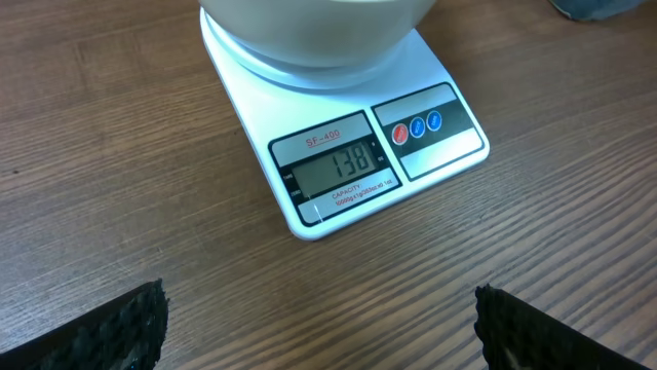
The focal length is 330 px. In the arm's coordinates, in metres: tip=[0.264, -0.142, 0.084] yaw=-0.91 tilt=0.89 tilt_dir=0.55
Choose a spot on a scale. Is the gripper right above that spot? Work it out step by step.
Scale: at (363, 132)
Going straight down, the gripper lands at: (302, 318)
Error right in the picture ≈ 0.033 m
Error up in the picture ≈ 0.110 m
Picture right, in the arm's axes = (cos(yaw), sin(yaw)) = (cos(-0.91), sin(-0.91)) = (0.614, -0.790)
Picture up, in the arm's axes = (-sin(yaw), cos(yaw)) = (0.790, 0.614)
Move = error right × picture right + error up × picture up = 0.033 × (0.614, -0.790) + 0.110 × (0.790, 0.614) = (0.107, 0.041) m
Goal = tip + move = (0.264, -0.142) + (0.107, 0.041) = (0.371, -0.101) m
Length of the move = √(0.107² + 0.041²) = 0.115 m
Lined up (within 0.02 m)? 0.115 ≥ 0.02, so no
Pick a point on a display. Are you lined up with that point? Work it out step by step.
Display: at (347, 162)
Going straight down, the gripper lands at: (302, 318)
Error right in the picture ≈ 0.022 m
Error up in the picture ≈ 0.088 m
Picture right, in the arm's axes = (cos(yaw), sin(yaw)) = (cos(-0.91), sin(-0.91)) = (0.614, -0.790)
Picture up, in the arm's axes = (-sin(yaw), cos(yaw)) = (0.790, 0.614)
Move = error right × picture right + error up × picture up = 0.022 × (0.614, -0.790) + 0.088 × (0.790, 0.614) = (0.083, 0.037) m
Goal = tip + move = (0.264, -0.142) + (0.083, 0.037) = (0.347, -0.105) m
Length of the move = √(0.083² + 0.037²) = 0.091 m
Lined up (within 0.02 m)? 0.091 ≥ 0.02, so no
